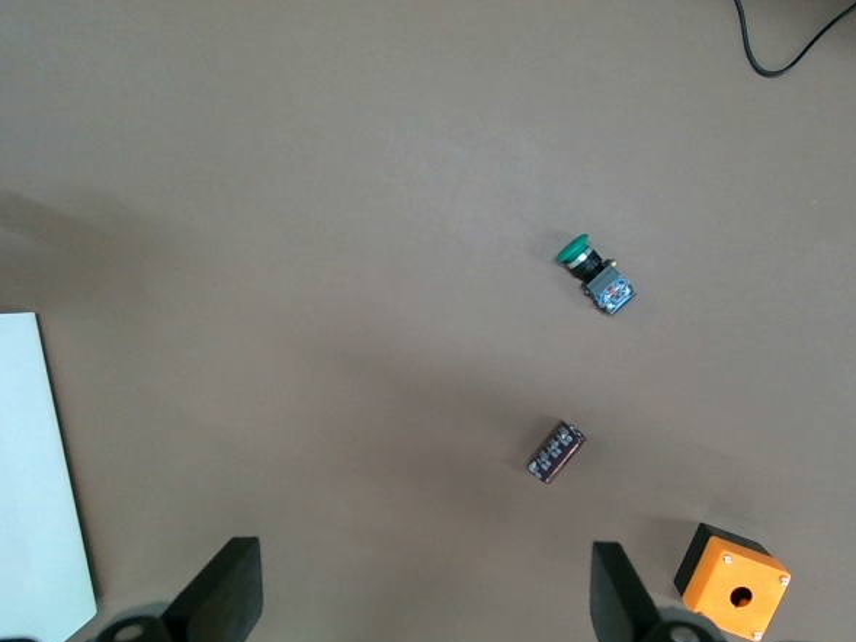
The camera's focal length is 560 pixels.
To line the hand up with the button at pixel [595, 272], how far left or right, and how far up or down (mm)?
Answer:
Just 139 millimeters right and 91 millimeters up.
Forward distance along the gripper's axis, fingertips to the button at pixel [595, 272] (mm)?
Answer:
404 millimeters more.
